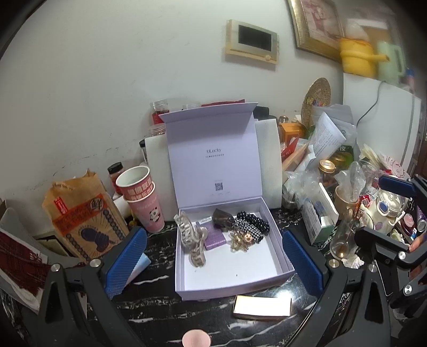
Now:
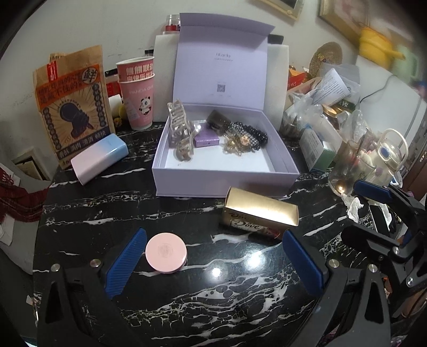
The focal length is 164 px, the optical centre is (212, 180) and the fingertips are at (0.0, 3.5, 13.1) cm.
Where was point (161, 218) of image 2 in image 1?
[189, 317]
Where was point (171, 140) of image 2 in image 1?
[184, 248]
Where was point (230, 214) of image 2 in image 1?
[239, 314]
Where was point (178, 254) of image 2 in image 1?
[205, 344]
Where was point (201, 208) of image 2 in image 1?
[218, 306]
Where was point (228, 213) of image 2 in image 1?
[237, 314]
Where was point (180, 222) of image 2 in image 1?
[204, 318]
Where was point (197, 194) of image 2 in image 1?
[214, 296]
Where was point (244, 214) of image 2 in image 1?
[248, 315]
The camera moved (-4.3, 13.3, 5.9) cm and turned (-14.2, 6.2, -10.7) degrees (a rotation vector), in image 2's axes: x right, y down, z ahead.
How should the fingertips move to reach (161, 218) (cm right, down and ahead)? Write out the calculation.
Same point in image 1: (189, 317)
Lens distortion: too large to triangulate
Depth by eye ≈ 22.8 cm
Right of the camera ≈ -7.6 cm
Down from the camera ≈ 5.6 cm
From the fingertips = (right, down, depth) - fingertips = (-7.6, 5.6, 22.8) - (0.0, 3.5, 13.1) = (-7.6, 2.1, 9.7) cm
Would closing now pinch that exact spot? no
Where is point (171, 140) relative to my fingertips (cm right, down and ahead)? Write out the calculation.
Same point in image 1: (184, 248)
Lens distortion: too large to triangulate
Depth by eye ≈ 32.1 cm
Right of the camera ≈ -8.5 cm
Down from the camera ≈ -8.3 cm
From the fingertips = (right, down, depth) - fingertips = (-8.5, -8.3, 32.1) - (0.0, 3.5, 13.1) = (-8.5, -11.8, 19.0) cm
Would closing now pinch that exact spot? no
